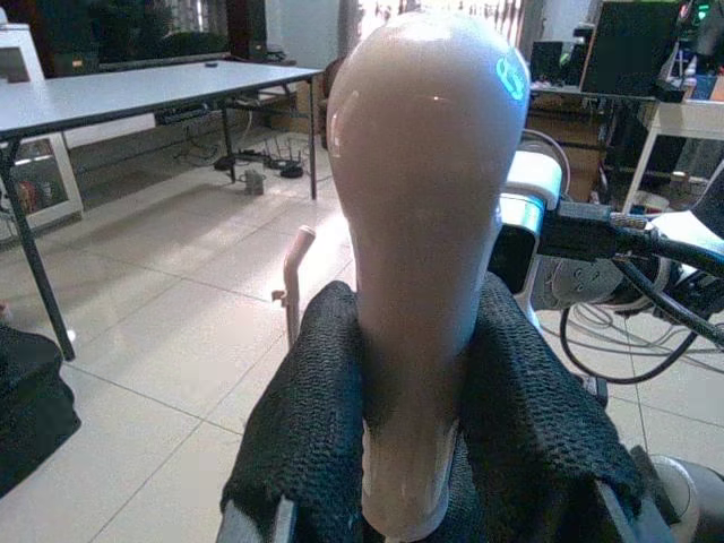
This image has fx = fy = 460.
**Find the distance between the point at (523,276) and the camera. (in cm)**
Its depth is about 19.5 centimeters.

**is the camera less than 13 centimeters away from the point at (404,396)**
yes

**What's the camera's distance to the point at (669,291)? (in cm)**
The depth is 31.1 centimeters.

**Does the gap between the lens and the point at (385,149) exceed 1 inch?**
yes

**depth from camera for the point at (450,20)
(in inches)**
Maybe 2.5 inches.

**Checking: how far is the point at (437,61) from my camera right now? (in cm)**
The camera is 6.1 centimeters from the point at (437,61).

